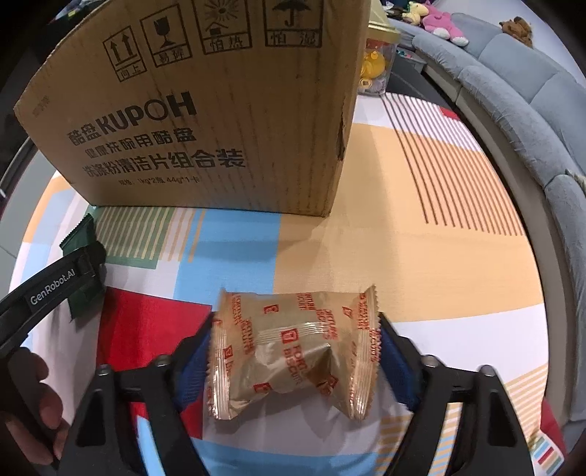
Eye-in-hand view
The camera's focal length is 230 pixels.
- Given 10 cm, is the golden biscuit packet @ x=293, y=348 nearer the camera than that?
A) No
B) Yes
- B
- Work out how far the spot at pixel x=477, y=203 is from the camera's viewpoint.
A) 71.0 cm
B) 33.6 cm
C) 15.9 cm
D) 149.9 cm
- C
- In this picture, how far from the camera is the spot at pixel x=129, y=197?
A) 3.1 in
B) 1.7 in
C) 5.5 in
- C
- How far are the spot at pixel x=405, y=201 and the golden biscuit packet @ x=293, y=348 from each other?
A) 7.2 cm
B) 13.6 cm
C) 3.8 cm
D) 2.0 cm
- B
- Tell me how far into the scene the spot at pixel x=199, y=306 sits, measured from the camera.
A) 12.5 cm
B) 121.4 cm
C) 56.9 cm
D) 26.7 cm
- A
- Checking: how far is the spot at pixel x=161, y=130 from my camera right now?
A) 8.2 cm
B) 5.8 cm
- A
